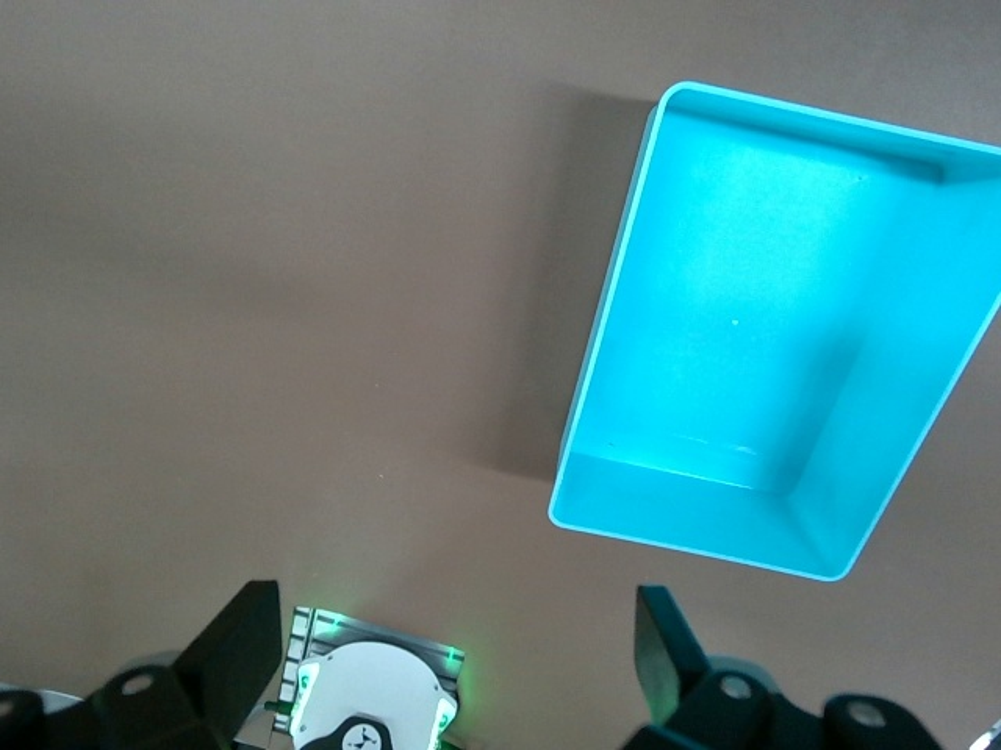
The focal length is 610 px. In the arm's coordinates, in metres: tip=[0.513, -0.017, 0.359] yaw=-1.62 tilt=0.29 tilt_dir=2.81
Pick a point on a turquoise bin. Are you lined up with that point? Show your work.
Turquoise bin: pixel (798, 308)
Where the gripper would land: (524, 278)
Gap right in the picture ≈ 0.224 m
Gap up in the picture ≈ -0.021 m
Picture right, in the arm's axes = (cos(yaw), sin(yaw)) = (cos(-1.62), sin(-1.62)) = (-0.049, -0.999)
Picture up, in the arm's axes = (-sin(yaw), cos(yaw)) = (0.999, -0.049)
Move = gap right · picture right + gap up · picture up = 0.224 · (-0.049, -0.999) + (-0.021) · (0.999, -0.049) = (-0.032, -0.223) m
Target = tip + move = (0.513, -0.017) + (-0.032, -0.223) = (0.481, -0.240) m
Length of the move = √((-0.032)² + (-0.223)²) = 0.225 m
Lined up (within 0.02 m)? 0.225 ≥ 0.02, so no
